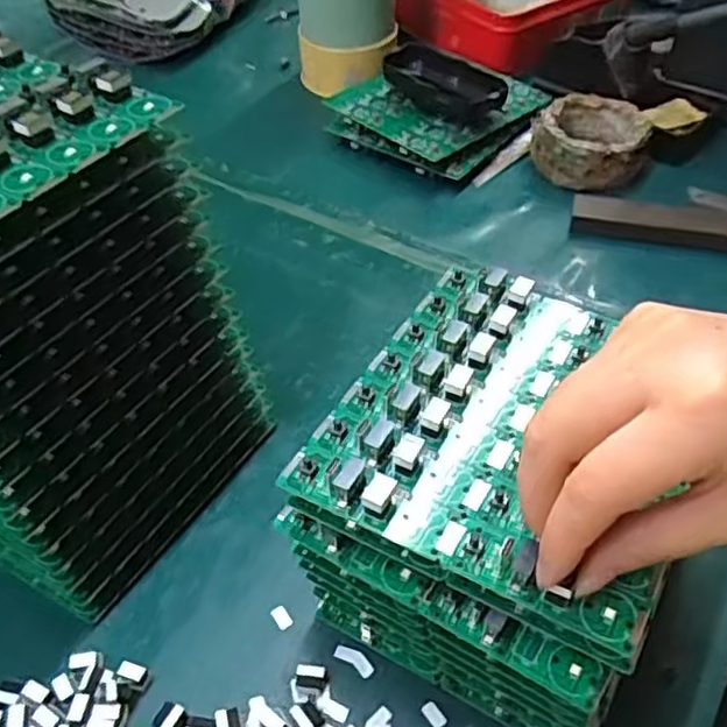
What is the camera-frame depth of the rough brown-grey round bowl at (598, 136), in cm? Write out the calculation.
Edges: (530, 141), (649, 140)
Real size across the line of sight ≈ 9.9 cm
Apparent size = √((649 − 530)² + (141 − 140)²) = 119 px
Focal length ≈ 730 px
Distance = focal length × real size ÷ apparent size = 730 × 9.9 ÷ 119 = 60.7 cm
